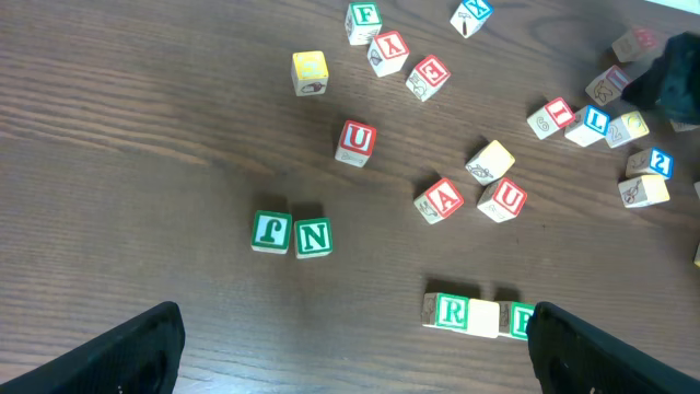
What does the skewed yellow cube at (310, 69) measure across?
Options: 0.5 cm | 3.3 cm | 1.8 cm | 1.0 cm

3.3 cm

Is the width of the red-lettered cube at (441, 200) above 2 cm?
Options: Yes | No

Yes

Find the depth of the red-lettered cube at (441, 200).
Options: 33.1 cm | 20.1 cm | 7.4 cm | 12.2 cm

33.1 cm

